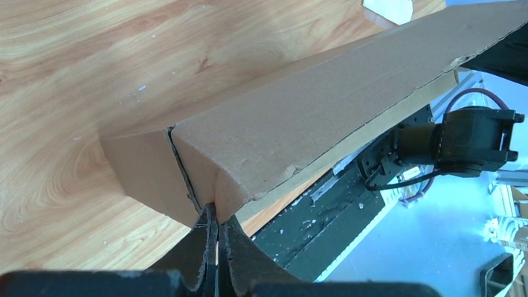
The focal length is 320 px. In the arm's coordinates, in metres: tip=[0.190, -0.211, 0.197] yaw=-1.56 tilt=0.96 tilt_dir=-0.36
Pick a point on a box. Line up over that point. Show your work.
Box: at (233, 149)
Where the gripper would land: (179, 199)
Error right in the picture ≈ 0.000 m
Error up in the picture ≈ 0.028 m
Picture right, in the arm's axes = (cos(yaw), sin(yaw)) = (cos(-1.56), sin(-1.56)) = (0.011, -1.000)
Picture up, in the arm's axes = (-sin(yaw), cos(yaw)) = (1.000, 0.011)
Move = error right × picture right + error up × picture up = 0.000 × (0.011, -1.000) + 0.028 × (1.000, 0.011) = (0.028, 0.000) m
New position = tip + move = (0.190, -0.211) + (0.028, 0.000) = (0.218, -0.211) m
Distance to move = √(0.028² + 0.000²) = 0.028 m
Already lined up (within 0.02 m)? 0.028 ≥ 0.02, so no
